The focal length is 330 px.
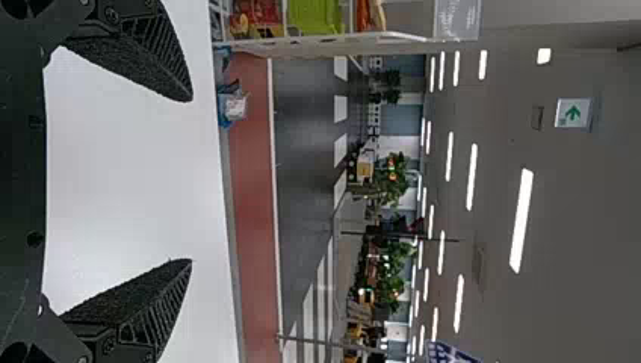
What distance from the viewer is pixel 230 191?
2406 mm

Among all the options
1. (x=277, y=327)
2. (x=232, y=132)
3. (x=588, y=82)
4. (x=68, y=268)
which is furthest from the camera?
(x=277, y=327)

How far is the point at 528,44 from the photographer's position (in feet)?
7.375

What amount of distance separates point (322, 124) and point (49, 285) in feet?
17.324

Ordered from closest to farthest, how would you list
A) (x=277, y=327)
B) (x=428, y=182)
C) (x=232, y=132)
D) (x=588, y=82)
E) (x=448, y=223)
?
(x=232, y=132) < (x=588, y=82) < (x=277, y=327) < (x=448, y=223) < (x=428, y=182)

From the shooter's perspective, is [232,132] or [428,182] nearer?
[232,132]

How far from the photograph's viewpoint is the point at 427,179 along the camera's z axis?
1018.2 cm

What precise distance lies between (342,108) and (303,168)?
346.7cm

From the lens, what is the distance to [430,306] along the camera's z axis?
9.536 m

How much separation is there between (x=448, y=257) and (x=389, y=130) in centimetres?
441.5

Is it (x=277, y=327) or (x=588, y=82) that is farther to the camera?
(x=277, y=327)

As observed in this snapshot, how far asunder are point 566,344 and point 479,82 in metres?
4.539

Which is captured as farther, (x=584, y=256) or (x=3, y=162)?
(x=584, y=256)

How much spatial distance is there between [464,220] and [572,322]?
12.947 feet

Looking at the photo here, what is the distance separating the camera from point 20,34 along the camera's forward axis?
90 millimetres

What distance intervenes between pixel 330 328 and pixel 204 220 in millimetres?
7024

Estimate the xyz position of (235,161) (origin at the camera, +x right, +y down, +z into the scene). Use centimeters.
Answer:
(-64.6, -14.3, 247.1)

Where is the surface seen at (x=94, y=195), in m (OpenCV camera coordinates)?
(-0.217, 0.015, 0.311)

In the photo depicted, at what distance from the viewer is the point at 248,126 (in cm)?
267.6

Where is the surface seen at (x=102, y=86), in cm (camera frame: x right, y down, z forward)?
(-21.2, -9.0, 31.4)

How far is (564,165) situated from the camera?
10.060ft

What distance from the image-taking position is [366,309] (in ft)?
29.469

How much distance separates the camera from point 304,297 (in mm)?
4628
